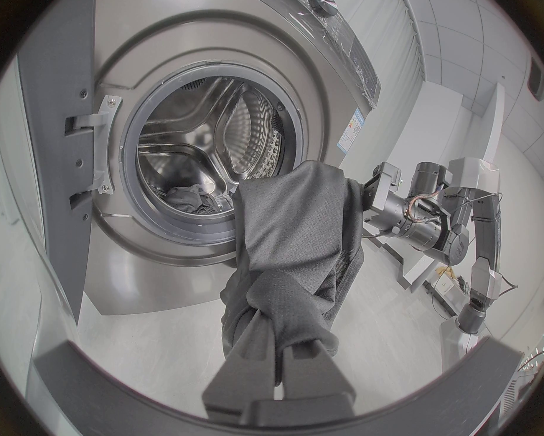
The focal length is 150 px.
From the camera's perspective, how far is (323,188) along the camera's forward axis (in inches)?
6.77

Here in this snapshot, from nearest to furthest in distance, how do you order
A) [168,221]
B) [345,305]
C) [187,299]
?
[168,221]
[187,299]
[345,305]

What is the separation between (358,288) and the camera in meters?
0.951

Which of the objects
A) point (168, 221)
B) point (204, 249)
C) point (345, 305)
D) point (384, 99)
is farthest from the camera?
point (384, 99)

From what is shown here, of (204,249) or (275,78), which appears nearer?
(275,78)

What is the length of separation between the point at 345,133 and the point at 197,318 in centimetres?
68.0

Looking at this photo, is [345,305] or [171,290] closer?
[171,290]

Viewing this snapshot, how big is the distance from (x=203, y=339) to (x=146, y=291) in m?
0.224

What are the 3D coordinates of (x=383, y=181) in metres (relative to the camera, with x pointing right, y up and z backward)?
(0.127, 0.042, -0.148)

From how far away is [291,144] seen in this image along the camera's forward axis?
0.948ft

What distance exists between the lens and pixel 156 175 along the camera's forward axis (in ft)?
1.370

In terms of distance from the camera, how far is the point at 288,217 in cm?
16.4

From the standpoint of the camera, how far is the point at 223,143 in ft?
1.531

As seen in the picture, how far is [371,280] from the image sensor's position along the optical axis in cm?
113.0

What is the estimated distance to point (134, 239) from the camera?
215 millimetres

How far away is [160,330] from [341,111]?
730 millimetres

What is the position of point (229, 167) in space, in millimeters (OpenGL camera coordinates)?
(-161, 189, -548)

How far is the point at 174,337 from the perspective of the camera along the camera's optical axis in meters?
0.323

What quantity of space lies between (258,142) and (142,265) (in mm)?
533

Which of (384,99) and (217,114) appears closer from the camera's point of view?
(217,114)

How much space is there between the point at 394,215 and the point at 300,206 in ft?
0.415

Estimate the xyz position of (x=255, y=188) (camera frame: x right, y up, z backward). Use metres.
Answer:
(-0.019, 0.033, -0.169)

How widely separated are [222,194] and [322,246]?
52.1 cm
